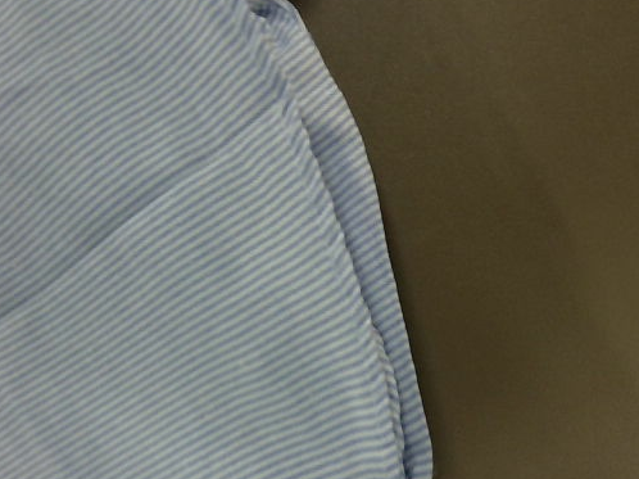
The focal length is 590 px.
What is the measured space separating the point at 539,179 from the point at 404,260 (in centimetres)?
4.7

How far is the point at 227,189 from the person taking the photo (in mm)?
171

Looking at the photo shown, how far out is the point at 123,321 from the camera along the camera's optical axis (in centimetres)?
18.5

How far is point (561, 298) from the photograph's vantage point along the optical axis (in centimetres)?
17.7

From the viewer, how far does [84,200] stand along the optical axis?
0.601ft

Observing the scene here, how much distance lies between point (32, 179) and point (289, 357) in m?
0.096

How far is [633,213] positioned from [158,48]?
147mm

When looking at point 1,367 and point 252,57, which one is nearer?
point 252,57

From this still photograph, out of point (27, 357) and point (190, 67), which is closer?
point (190, 67)

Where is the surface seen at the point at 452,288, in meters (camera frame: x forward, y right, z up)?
(0.182, 0.041, -0.015)

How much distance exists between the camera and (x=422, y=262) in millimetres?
183

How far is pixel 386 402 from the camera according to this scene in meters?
0.164

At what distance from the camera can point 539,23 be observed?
168 mm

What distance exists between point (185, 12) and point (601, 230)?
138 mm

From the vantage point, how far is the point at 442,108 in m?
0.176

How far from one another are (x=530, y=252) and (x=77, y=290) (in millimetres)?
140

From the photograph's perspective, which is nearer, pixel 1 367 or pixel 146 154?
pixel 146 154

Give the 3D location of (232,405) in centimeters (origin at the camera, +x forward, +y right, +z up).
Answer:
(18.0, -2.6, -5.0)

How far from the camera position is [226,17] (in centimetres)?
17.0

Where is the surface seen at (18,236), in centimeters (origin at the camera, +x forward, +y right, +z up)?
(19.1, -9.5, 0.1)
